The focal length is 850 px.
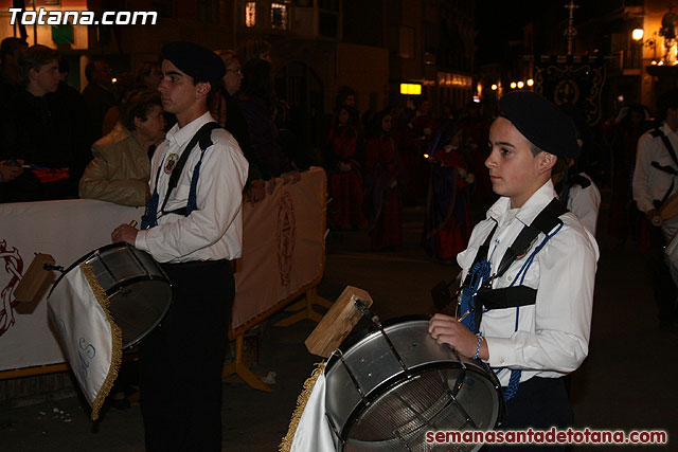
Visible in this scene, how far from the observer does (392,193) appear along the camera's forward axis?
13.6 m

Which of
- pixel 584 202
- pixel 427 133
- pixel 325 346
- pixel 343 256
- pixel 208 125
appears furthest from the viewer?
pixel 427 133

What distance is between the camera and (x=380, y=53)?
43.1 metres

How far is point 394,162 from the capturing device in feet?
44.8

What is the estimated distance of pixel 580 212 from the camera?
5.55 m

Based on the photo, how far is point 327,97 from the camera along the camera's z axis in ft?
120

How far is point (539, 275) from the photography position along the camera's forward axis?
2.68m

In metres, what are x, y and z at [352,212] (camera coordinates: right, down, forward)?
(0.24, -0.25, 15.26)

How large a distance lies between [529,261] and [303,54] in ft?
110

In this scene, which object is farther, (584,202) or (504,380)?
(584,202)

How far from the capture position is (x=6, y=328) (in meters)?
5.65

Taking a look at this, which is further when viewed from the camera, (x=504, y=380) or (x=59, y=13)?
(x=59, y=13)

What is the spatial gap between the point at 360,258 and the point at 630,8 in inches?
2109

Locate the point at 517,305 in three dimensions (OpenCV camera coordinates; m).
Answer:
(0.57, 0.25, 2.69)

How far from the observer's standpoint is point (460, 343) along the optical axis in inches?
98.7

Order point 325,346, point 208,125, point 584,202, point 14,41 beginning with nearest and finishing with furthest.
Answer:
point 325,346, point 208,125, point 584,202, point 14,41

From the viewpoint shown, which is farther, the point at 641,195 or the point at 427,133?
the point at 427,133

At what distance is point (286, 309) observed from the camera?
8891 mm

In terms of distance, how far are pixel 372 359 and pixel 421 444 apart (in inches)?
12.5

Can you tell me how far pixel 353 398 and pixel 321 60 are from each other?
1368 inches

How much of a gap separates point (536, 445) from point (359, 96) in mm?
37826

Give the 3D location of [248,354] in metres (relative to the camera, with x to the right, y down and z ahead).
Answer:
(-0.75, 1.06, 6.98)

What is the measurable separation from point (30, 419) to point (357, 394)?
13.2 ft
